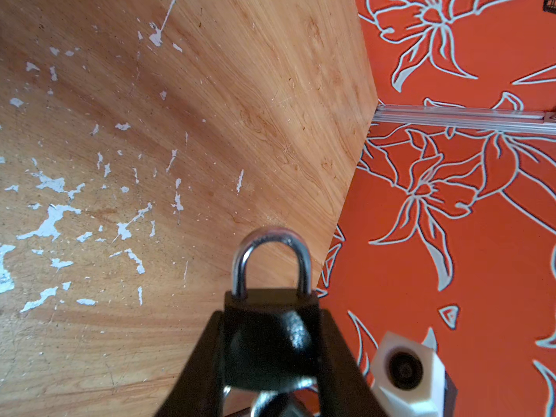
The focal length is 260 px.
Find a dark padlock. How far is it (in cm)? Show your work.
Position in the image: (271, 318)
Edge pixels: (224, 307), (320, 311)
Span in pixels = √((320 − 224)² + (311 − 307)²) = 96 px
True span ≈ 3.1 cm
Depth = focal length × true span / span in pixels = 260 × 3.1 / 96 = 8.4 cm
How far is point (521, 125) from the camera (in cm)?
59.7
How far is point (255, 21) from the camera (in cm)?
31.3
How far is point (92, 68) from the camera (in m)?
0.193
